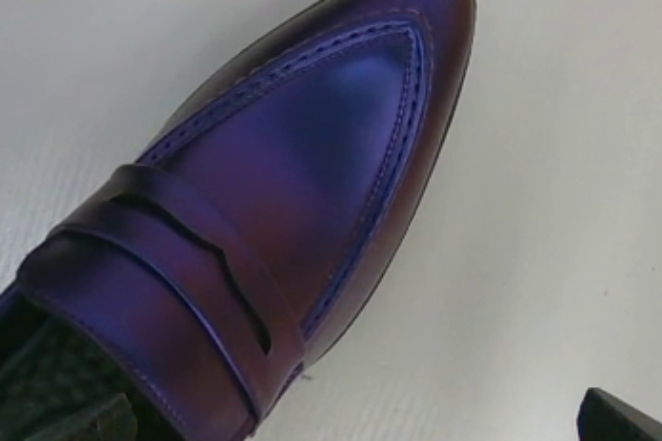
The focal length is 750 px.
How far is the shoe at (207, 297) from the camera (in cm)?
23.2
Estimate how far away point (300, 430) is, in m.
0.306
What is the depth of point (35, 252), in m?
0.203
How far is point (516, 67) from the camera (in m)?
0.318
